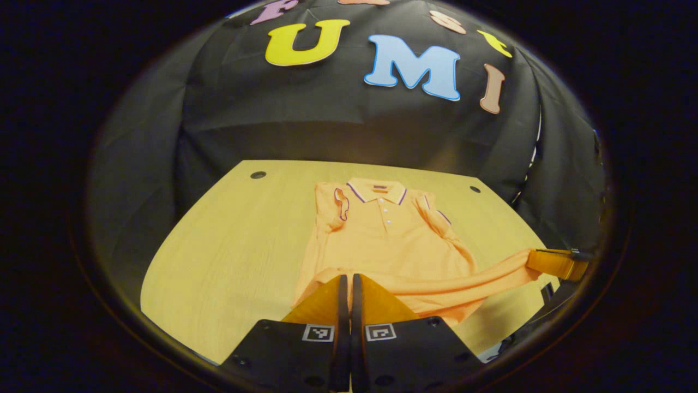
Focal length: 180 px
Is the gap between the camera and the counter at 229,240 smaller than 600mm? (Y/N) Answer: Y
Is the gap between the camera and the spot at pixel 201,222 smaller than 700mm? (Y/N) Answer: Y
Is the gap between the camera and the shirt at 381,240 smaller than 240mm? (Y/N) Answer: N
